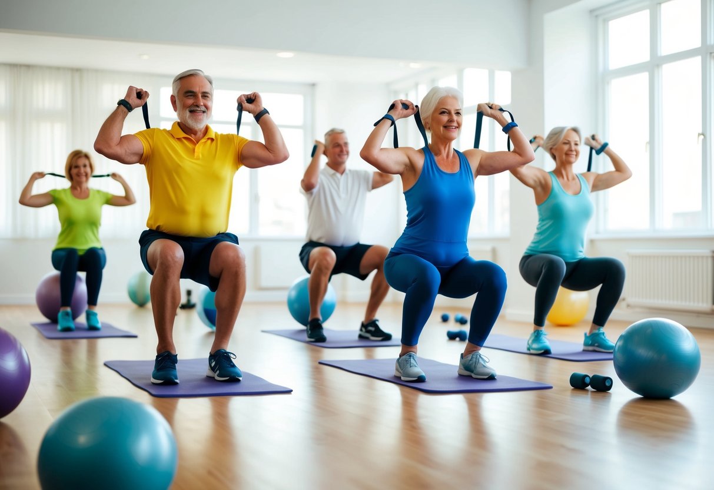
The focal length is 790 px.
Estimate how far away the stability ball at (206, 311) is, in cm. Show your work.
Endpoints: (206, 287), (206, 326)
Actual size ~ 26.4 cm
Apparent size = 326 - 287 = 39 px
Depth = focal length * actual size / apparent size = 790 * 26.4 / 39 = 534.8 cm
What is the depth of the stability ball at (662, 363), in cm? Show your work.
Endpoints: (613, 358), (700, 358)
Actual size ~ 30.4 cm
Apparent size = 700 - 613 = 87 px
Depth = focal length * actual size / apparent size = 790 * 30.4 / 87 = 276.0 cm
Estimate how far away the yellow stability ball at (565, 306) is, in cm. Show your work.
Endpoints: (551, 306), (589, 306)
Actual size ~ 27.0 cm
Apparent size = 589 - 551 = 38 px
Depth = focal length * actual size / apparent size = 790 * 27.0 / 38 = 561.3 cm
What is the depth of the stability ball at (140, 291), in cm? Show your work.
Endpoints: (141, 270), (141, 307)
Actual size ~ 35.5 cm
Apparent size = 307 - 270 = 37 px
Depth = focal length * actual size / apparent size = 790 * 35.5 / 37 = 758.0 cm
